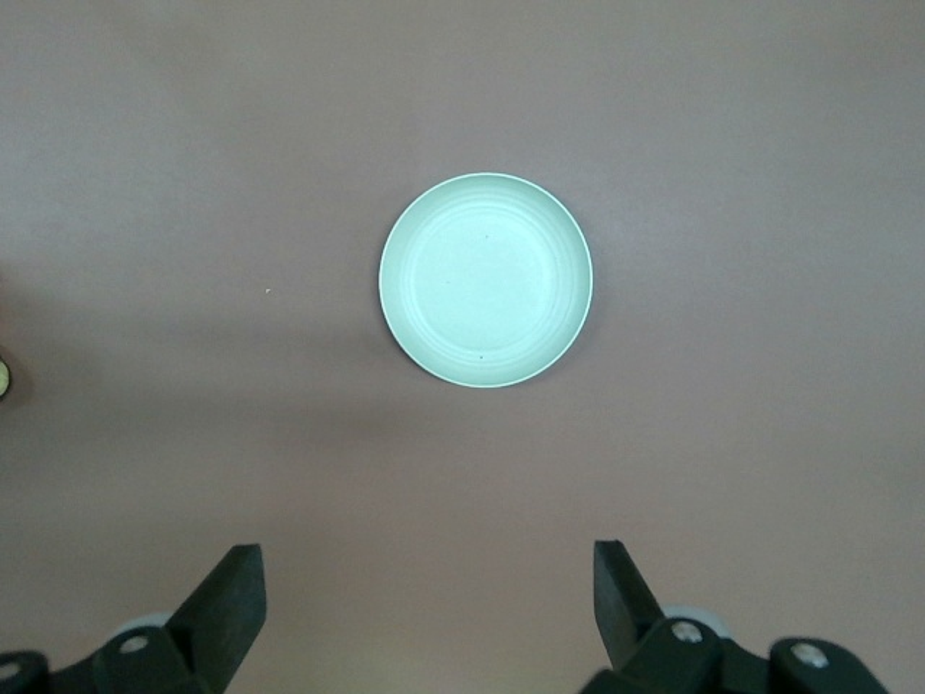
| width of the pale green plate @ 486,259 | 23 cm. |
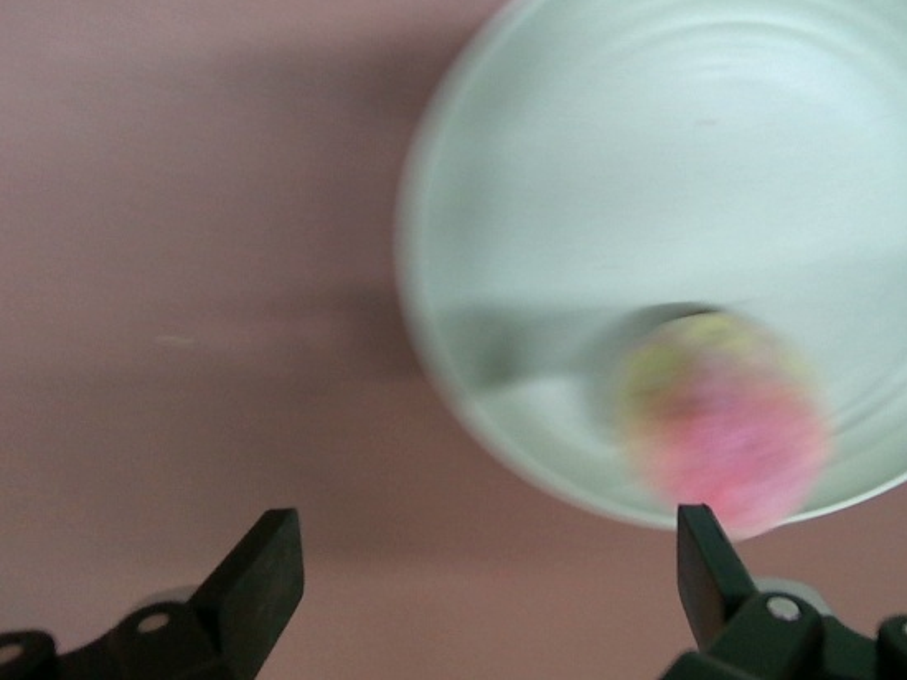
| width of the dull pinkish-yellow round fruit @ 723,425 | 8 cm. |
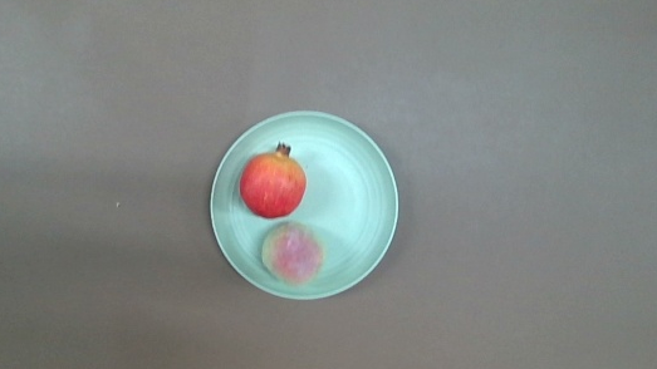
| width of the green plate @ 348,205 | 23 cm. |
